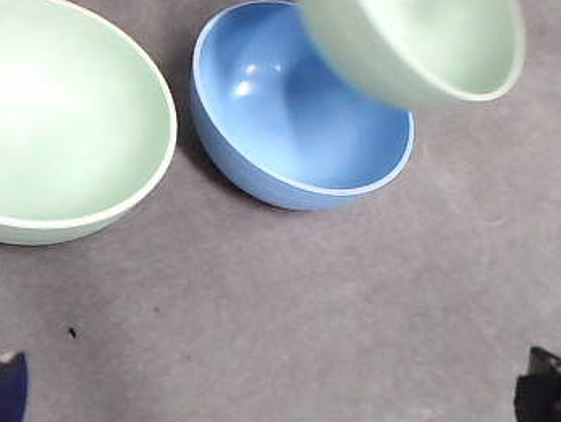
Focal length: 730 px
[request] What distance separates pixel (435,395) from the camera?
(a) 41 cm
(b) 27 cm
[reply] (a)
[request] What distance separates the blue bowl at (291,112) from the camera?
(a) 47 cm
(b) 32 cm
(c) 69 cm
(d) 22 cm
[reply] (a)
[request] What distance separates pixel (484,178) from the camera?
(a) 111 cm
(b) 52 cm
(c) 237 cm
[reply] (b)
